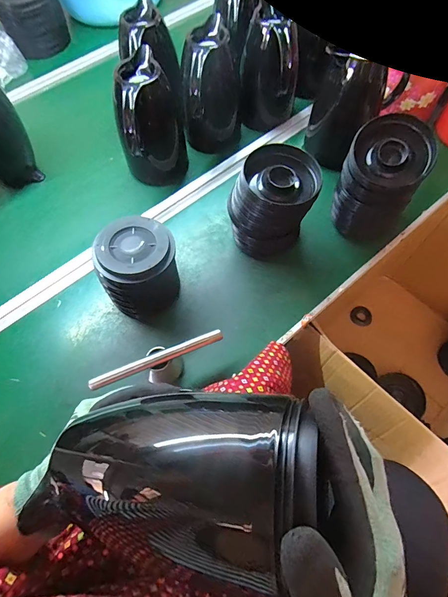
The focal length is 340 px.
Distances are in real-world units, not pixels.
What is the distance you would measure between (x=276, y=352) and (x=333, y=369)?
6.13 inches

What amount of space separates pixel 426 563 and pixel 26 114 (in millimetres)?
1097

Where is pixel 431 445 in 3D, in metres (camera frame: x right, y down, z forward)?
(0.325, 0.230, 0.529)

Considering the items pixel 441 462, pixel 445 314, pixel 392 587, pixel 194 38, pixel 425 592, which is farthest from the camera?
pixel 445 314

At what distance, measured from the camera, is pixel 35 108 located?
2.713ft

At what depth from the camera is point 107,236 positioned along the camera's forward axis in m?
0.52

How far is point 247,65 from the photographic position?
2.291ft

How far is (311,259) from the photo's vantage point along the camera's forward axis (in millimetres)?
639

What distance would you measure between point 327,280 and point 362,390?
19.9 centimetres

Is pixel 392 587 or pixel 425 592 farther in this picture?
pixel 425 592

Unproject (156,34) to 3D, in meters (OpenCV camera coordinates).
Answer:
(-0.129, -0.506, 0.653)

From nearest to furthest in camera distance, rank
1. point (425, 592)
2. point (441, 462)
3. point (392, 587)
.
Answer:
point (392, 587), point (425, 592), point (441, 462)

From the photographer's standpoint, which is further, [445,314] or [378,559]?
[445,314]

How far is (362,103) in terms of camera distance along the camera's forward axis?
623mm

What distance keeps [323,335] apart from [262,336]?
0.381 feet

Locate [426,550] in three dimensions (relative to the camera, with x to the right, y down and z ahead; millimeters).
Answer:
(218, 271, 362)

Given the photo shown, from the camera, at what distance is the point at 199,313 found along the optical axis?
59.1 centimetres

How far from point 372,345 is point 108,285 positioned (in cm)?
75.7

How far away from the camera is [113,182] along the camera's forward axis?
0.73 metres

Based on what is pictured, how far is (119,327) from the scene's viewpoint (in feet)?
1.92

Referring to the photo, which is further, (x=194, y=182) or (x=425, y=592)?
(x=194, y=182)

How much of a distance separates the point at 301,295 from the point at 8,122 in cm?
66.5

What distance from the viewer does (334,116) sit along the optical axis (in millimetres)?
656
